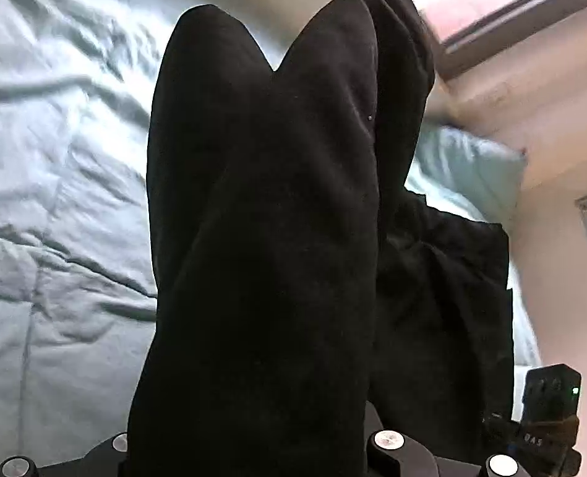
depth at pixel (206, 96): 121 mm
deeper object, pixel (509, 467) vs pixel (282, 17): pixel (282, 17)
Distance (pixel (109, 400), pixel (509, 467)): 252 mm
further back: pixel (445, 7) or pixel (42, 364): pixel (445, 7)
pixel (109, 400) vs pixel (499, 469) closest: pixel (499, 469)
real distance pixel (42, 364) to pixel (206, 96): 206 mm
